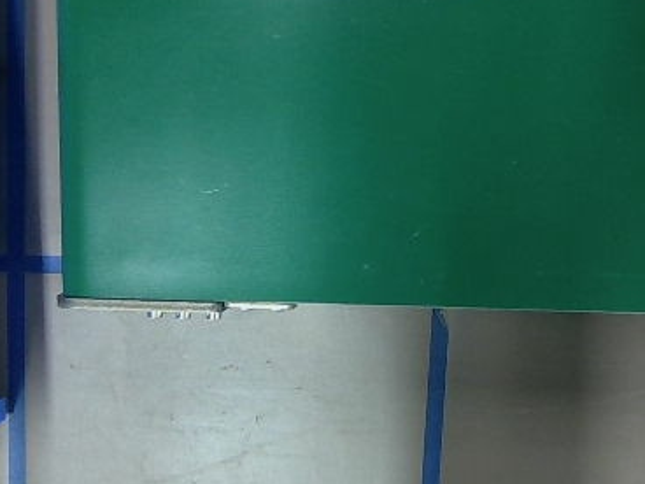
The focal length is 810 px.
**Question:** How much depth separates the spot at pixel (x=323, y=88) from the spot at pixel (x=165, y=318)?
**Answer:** 8.2 cm

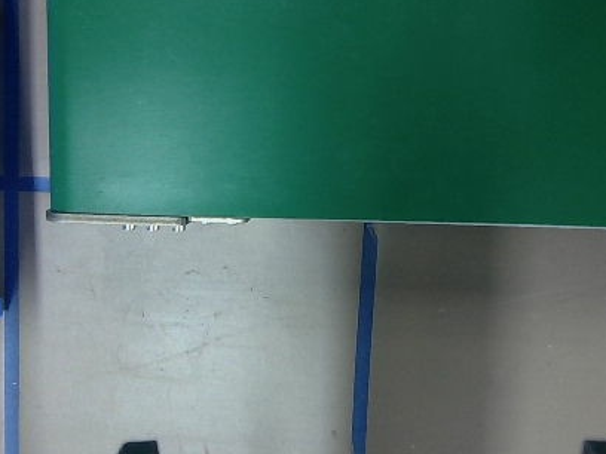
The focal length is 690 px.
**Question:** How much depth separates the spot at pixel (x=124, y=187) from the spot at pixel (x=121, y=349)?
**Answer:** 8.5 cm

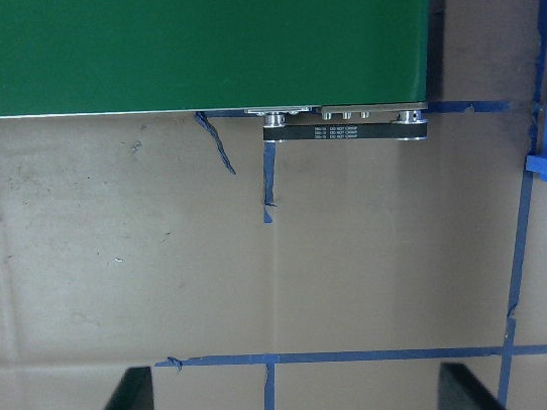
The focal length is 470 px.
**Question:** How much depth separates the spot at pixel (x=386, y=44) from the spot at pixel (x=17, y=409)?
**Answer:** 11.7 cm

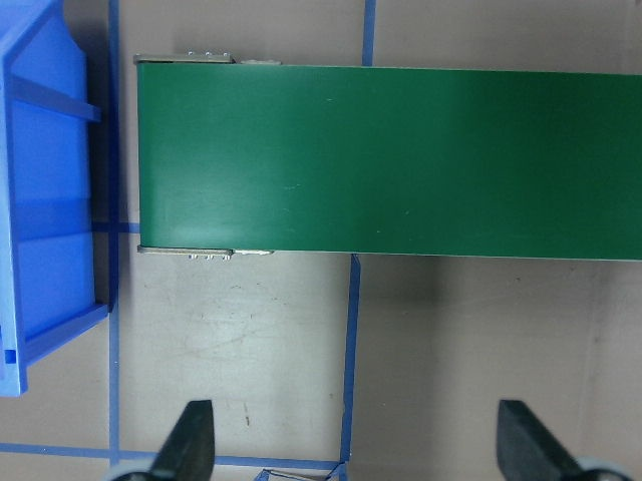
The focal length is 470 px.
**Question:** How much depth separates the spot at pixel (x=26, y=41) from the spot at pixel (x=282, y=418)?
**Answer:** 14.8 cm

